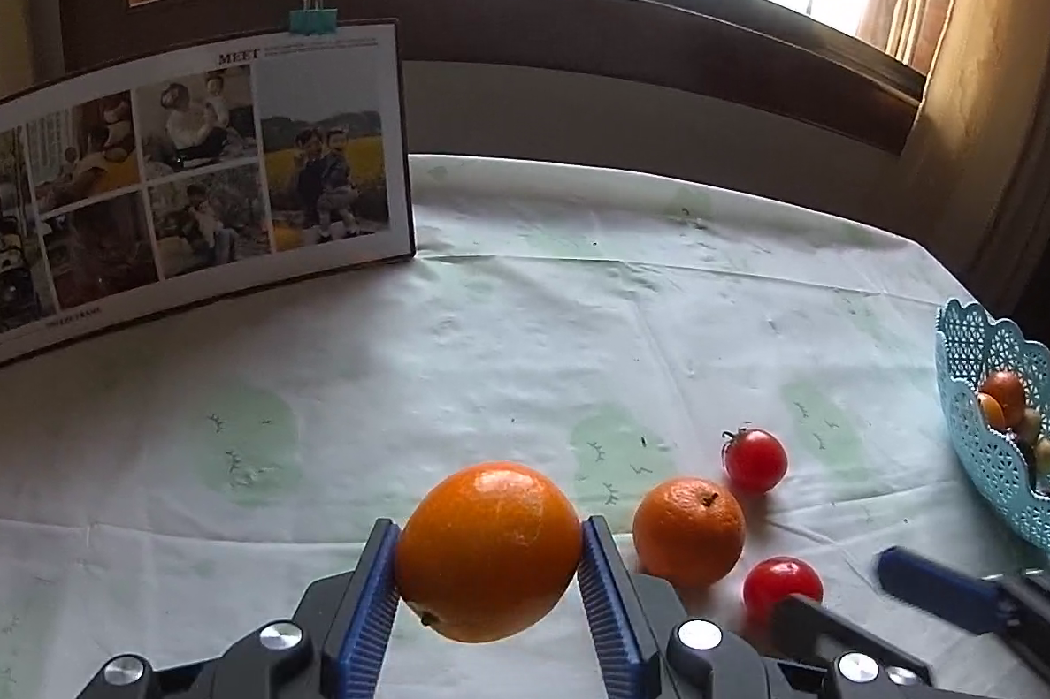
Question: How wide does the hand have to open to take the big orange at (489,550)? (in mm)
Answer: 40 millimeters

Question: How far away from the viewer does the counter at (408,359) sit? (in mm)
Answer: 252 millimeters

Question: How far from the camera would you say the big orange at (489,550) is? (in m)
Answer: 0.102 meters

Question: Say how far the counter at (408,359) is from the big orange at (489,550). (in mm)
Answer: 162 millimeters

